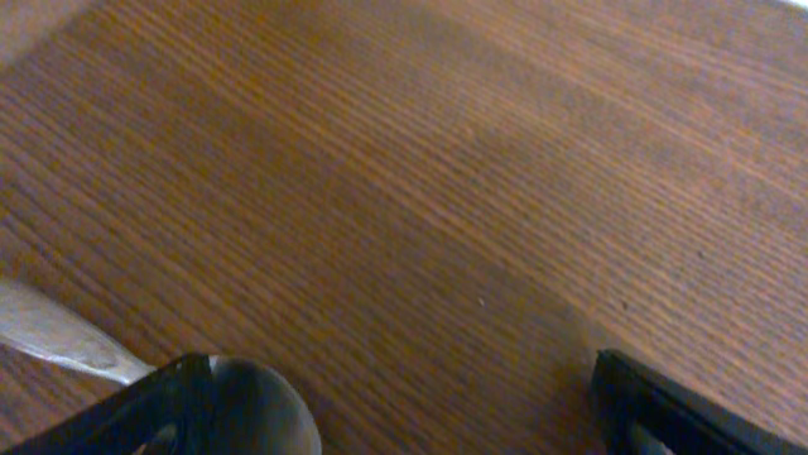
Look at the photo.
Is the metal spoon inside 7.4 centimetres of the manipulator's finger tips? yes
Report the horizontal and vertical correction that brings the gripper in line with the spoon handle at x=43, y=329. left by 9.5 centimetres, then up by 0.1 centimetres
Along the approach axis only, how far from the fingertips to the spoon handle at x=43, y=329? 1.4 centimetres
